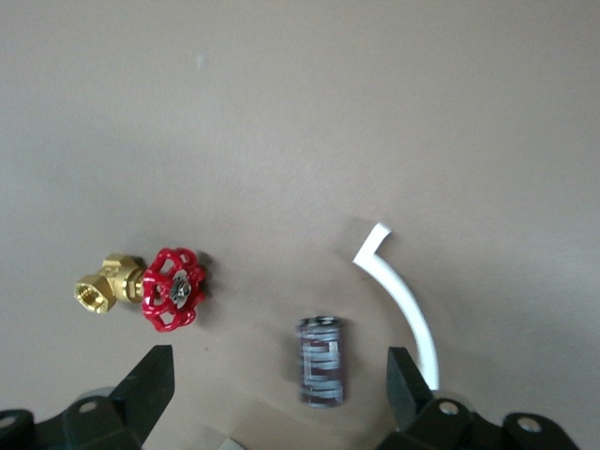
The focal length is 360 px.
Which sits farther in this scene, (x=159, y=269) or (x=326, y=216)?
(x=326, y=216)

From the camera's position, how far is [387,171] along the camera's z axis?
22.4cm

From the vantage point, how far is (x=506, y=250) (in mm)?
211

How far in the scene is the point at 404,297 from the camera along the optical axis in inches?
7.89

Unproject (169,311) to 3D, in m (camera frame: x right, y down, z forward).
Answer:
(-0.078, 0.048, 0.210)

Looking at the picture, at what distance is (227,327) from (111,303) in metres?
0.075

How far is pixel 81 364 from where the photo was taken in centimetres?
26.6

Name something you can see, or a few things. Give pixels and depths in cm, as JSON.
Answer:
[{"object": "red-handled brass valve", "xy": [155, 290], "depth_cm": 20.6}, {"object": "dark striped capacitor", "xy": [321, 360], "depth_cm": 20.8}]

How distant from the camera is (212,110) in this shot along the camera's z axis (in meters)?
0.245

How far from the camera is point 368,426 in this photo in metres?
0.227

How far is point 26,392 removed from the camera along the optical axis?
0.275m

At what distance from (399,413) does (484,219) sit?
0.132m

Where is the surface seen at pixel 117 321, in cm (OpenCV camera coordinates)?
(-13.4, 6.7, 26.0)

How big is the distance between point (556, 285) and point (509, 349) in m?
0.045

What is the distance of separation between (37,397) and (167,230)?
0.550 feet

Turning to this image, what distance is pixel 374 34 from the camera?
225 mm

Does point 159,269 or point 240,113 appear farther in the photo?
point 240,113
